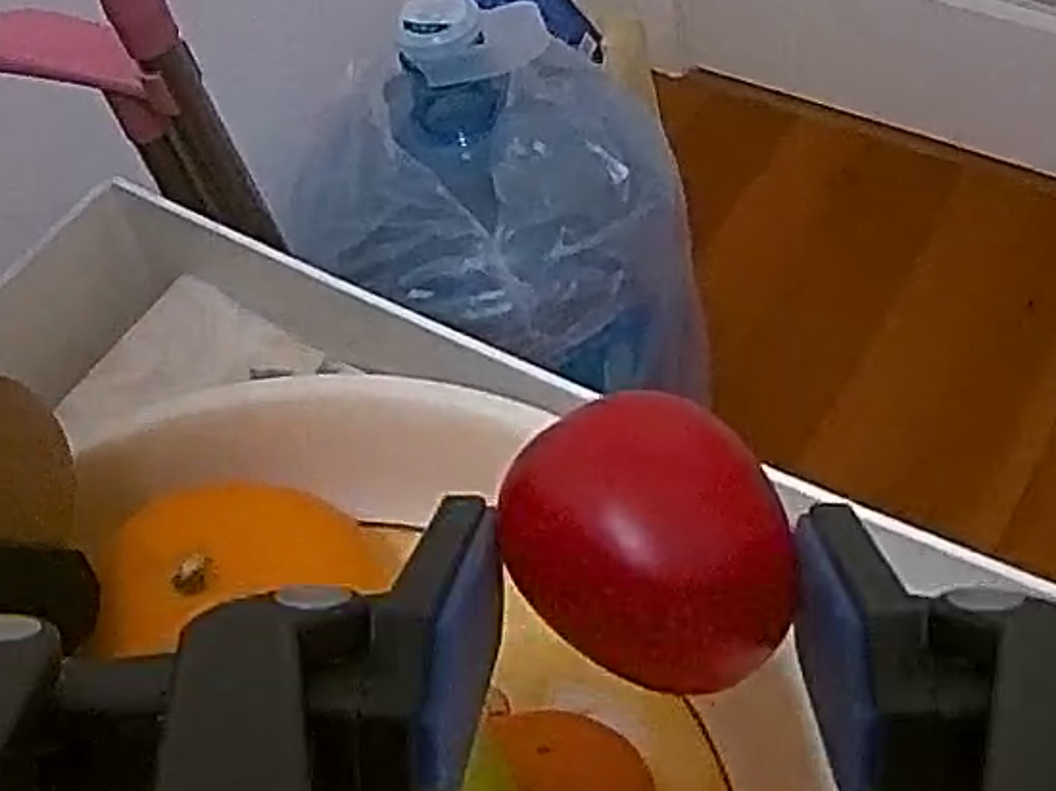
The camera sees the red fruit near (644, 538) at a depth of 132mm.
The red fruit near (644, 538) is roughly 31mm across.
